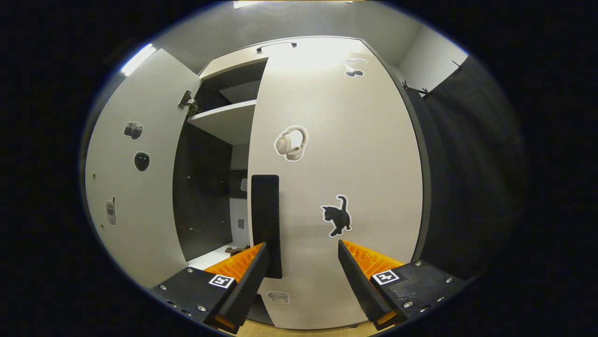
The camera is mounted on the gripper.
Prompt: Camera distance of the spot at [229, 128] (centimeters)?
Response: It's about 37.6 cm away.

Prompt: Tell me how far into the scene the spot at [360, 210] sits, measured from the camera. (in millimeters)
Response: Looks like 184 mm.

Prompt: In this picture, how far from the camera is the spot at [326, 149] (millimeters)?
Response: I'd estimate 202 mm.

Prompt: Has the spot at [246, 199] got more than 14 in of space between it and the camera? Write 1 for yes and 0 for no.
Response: 1

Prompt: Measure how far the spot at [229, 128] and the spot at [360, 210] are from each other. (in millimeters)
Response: 400 mm or so.

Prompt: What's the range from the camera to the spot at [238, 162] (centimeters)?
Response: Its depth is about 53.2 cm.

